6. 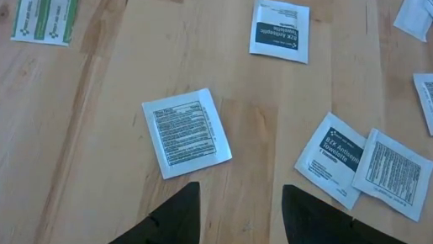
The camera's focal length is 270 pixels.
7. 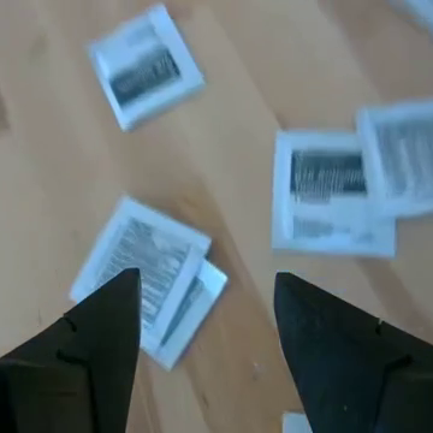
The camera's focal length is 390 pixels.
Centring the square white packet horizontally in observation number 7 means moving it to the right.
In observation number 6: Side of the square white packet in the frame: right.
